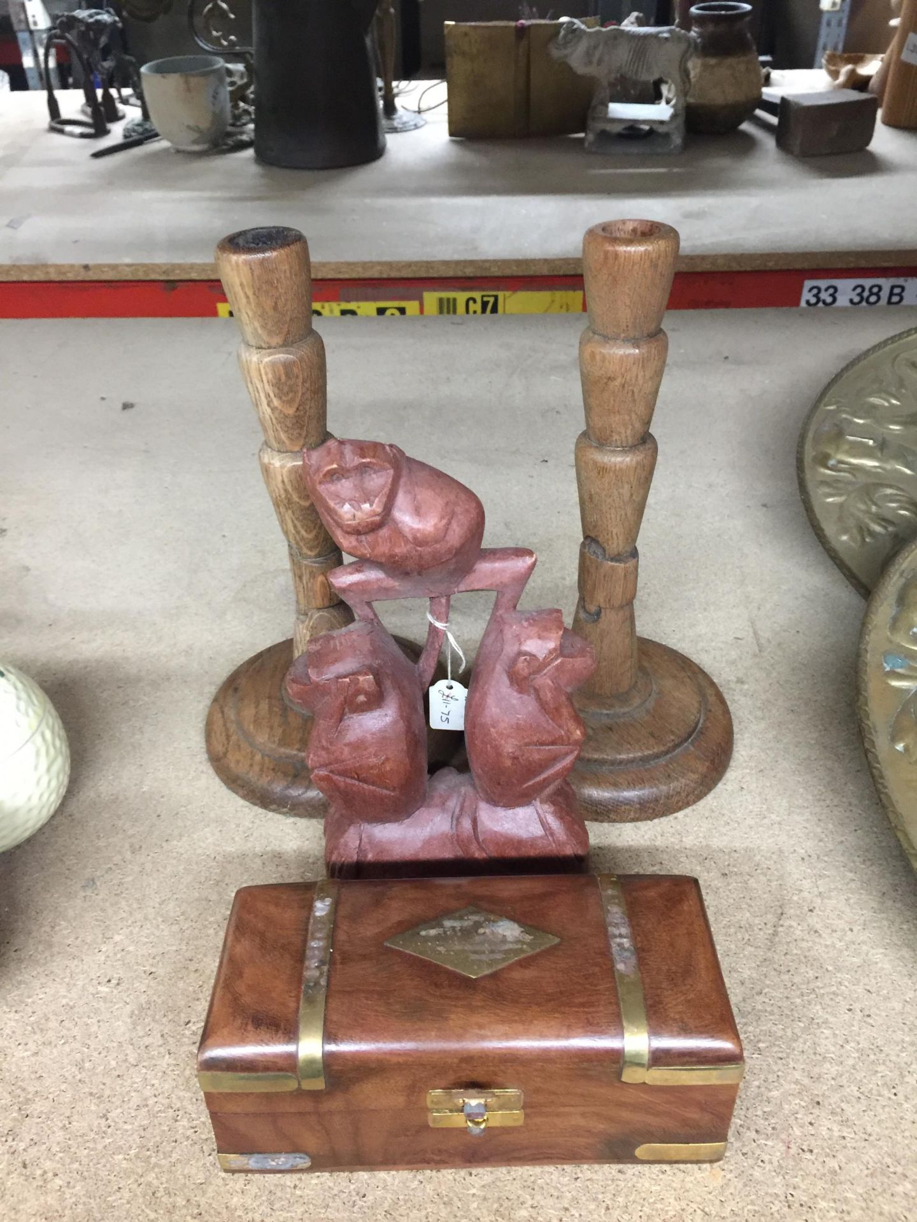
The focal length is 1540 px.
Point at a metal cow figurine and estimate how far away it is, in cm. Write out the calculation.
Location: (630, 66)
Edge pixels: (571, 18), (684, 140)
Span in pixels = √((684 - 571)² + (140 - 18)²) = 166 px
Actual span ≈ 12.9 cm
Distance = focal length × actual span / span in pixels = 1540 × 12.9 / 166 = 119.7 cm
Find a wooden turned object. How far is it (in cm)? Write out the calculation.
Location: (615, 475)
Edge pixels: (615, 221), (644, 818)
Span in pixels = √((644 - 615)² + (818 - 221)²) = 598 px
Actual span ≈ 29.1 cm
Distance = focal length × actual span / span in pixels = 1540 × 29.1 / 598 = 74.9 cm
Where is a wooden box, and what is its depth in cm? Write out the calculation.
Location: (470, 1024)
Edge pixels: (206, 1032), (733, 1021)
Span in pixels = √((733 - 206)² + (1032 - 1021)²) = 527 px
Actual span ≈ 21.6 cm
Distance = focal length × actual span / span in pixels = 1540 × 21.6 / 527 = 63.1 cm
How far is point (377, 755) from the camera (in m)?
0.67
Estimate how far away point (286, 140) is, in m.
1.21
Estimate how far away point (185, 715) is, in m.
0.86
